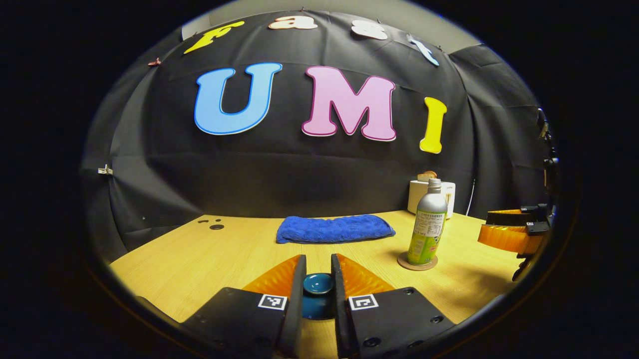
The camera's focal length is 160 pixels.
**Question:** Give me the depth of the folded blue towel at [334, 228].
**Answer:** 473 mm.

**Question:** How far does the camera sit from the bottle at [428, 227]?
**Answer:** 239 mm.

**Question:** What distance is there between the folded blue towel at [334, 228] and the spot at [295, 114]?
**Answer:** 433 mm.

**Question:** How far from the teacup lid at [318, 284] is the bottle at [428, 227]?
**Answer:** 240 mm.

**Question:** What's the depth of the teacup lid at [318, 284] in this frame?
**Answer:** 103 mm.

